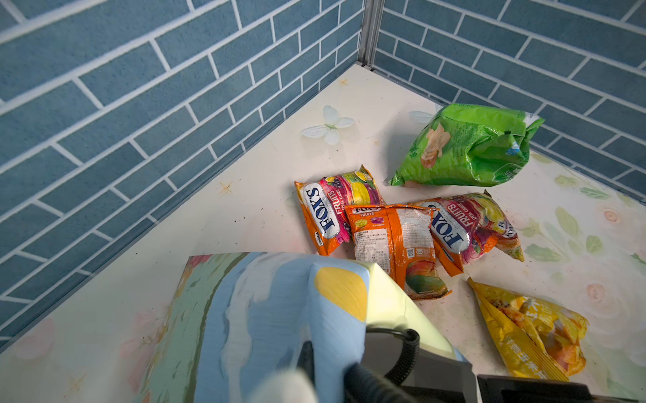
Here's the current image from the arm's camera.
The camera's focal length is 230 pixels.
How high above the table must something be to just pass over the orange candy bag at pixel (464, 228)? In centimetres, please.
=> 7.0
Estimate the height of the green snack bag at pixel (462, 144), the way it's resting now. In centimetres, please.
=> 15.2
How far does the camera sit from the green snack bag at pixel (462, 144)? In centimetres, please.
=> 32.0
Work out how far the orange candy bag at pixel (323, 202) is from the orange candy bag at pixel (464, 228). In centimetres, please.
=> 20.7
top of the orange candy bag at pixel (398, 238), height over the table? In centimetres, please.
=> 6.8
